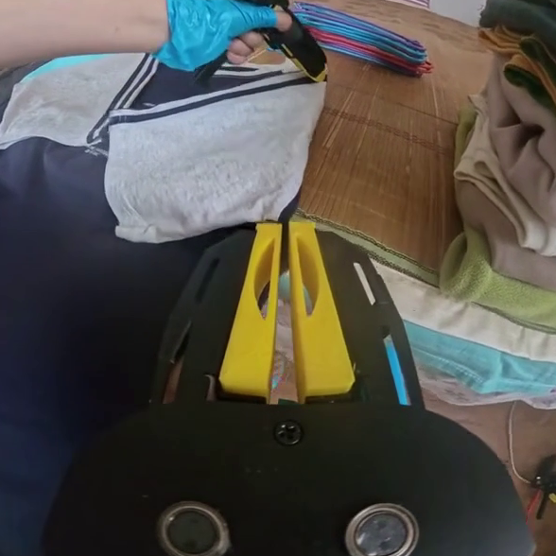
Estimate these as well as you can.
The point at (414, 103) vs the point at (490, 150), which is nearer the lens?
the point at (490, 150)

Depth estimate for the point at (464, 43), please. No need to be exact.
88 centimeters

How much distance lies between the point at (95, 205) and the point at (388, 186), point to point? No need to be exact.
42 centimeters

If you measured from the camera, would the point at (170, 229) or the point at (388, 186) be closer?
the point at (170, 229)

